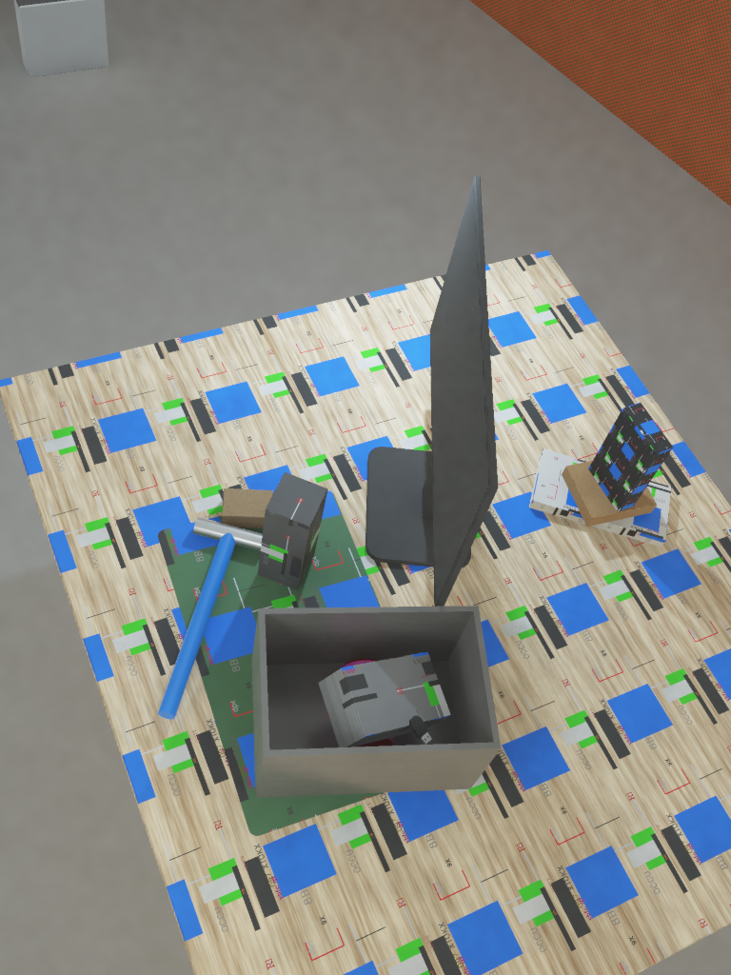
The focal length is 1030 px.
### Taking 200 cm as the threshold, is the box seen at (291, 530) beyond it from the camera? Return a boolean.
False

### Quick check: how far is the box seen at (291, 530) from the point at (524, 917) (centimeters)? Just the number.
60

### What's the camera depth reading for the point at (456, 668) (centimeters)? Just the number.
149

### How far does the point at (677, 268) lie from the point of view of this shot (centimeters)? Just the number.
344

### Quick one: depth of the point at (453, 733) (centimeters)? Just the number.
148

